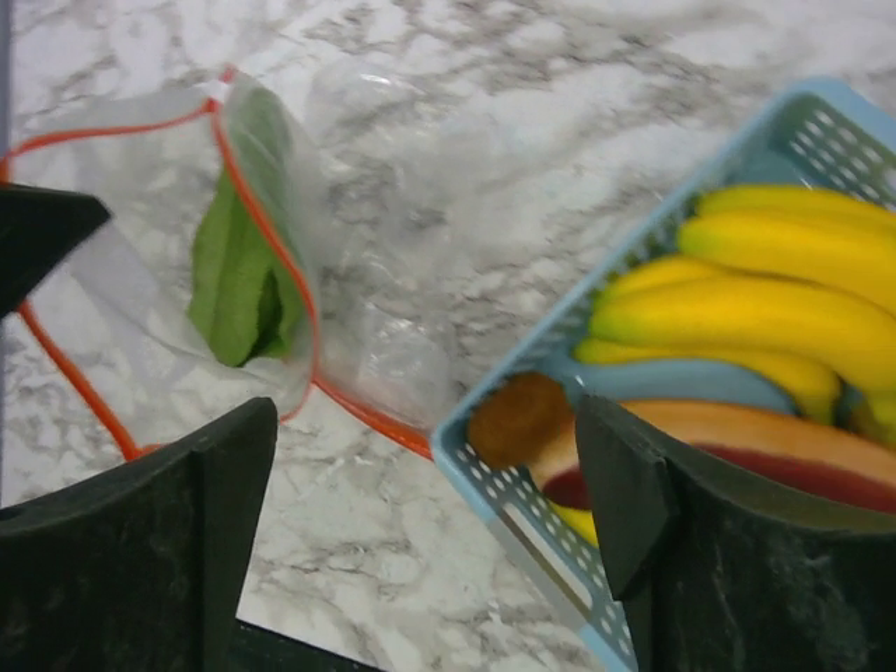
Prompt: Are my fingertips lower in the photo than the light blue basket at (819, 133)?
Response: yep

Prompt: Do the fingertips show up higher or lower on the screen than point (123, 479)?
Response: higher

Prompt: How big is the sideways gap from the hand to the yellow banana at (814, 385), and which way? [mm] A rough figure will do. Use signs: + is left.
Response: -218

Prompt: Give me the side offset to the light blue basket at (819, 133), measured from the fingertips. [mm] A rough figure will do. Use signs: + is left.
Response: -207

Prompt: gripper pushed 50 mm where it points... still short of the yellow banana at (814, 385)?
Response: yep

